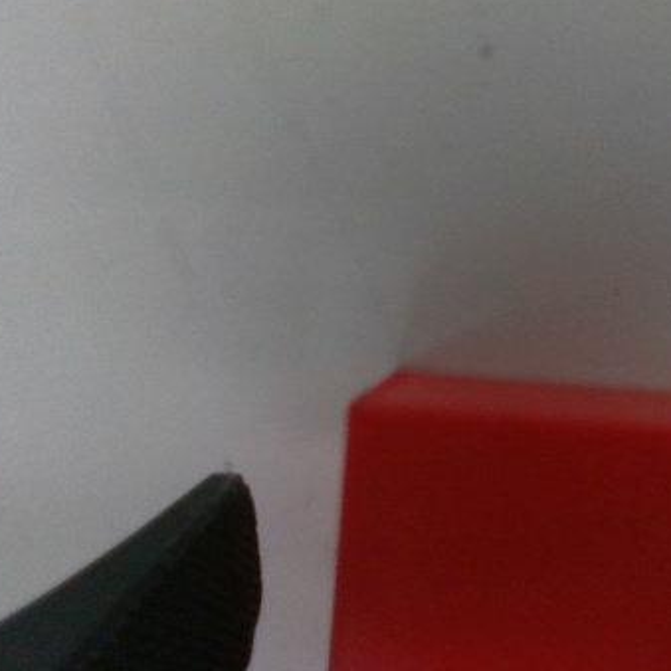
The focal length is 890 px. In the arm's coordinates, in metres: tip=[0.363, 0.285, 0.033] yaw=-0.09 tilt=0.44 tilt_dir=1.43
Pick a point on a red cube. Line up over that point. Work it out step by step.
Red cube: at (576, 533)
Going straight down, the gripper lands at: (519, 560)
Gap right in the picture ≈ 0.006 m
Gap up in the picture ≈ 0.006 m
Picture right, in the arm's axes = (cos(yaw), sin(yaw)) = (cos(-0.09), sin(-0.09)) = (0.996, -0.090)
Picture up, in the arm's axes = (-sin(yaw), cos(yaw)) = (0.090, 0.996)
Move = gap right · picture right + gap up · picture up = 0.006 · (0.996, -0.090) + 0.006 · (0.090, 0.996) = (0.007, 0.005) m
Goal = tip + move = (0.363, 0.285) + (0.007, 0.005) = (0.370, 0.290) m
Length of the move = √(0.007² + 0.005²) = 0.009 m
Lined up before the move (within 0.02 m)? 0.009 < 0.02, so yes
